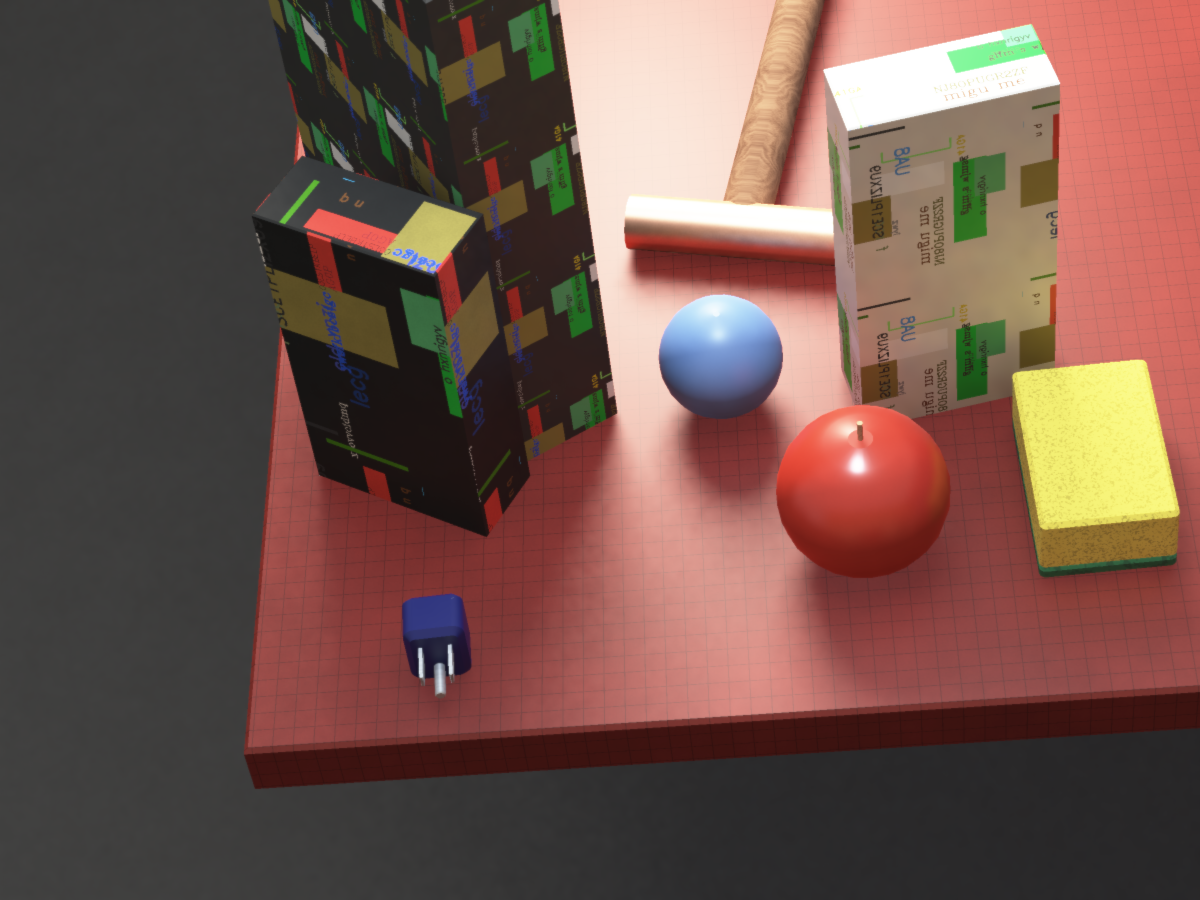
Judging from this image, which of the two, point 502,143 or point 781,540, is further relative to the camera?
point 781,540

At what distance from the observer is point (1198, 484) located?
4.412 ft

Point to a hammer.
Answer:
(752,170)

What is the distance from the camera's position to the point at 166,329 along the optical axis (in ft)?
8.992

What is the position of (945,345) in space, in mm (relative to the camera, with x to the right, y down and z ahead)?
(154, -47, 1354)

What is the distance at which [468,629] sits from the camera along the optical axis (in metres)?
1.318

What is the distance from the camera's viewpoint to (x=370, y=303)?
1277 mm

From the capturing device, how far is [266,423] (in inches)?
104.43

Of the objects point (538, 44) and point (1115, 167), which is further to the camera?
point (1115, 167)

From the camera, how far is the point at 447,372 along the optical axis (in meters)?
1.285

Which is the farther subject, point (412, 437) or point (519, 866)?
point (519, 866)

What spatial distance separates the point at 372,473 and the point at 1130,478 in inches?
13.33

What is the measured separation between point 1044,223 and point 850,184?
0.097 meters

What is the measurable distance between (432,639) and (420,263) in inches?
6.48

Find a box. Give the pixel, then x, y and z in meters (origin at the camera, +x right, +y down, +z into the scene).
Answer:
[395,342], at (-0.087, -0.046, 1.288)

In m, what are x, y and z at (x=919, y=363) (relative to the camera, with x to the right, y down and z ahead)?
(0.143, -0.039, 1.359)

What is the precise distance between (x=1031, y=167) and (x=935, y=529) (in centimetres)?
15.9

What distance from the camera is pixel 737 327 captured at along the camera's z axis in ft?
4.465

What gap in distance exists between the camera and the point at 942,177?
4.189ft
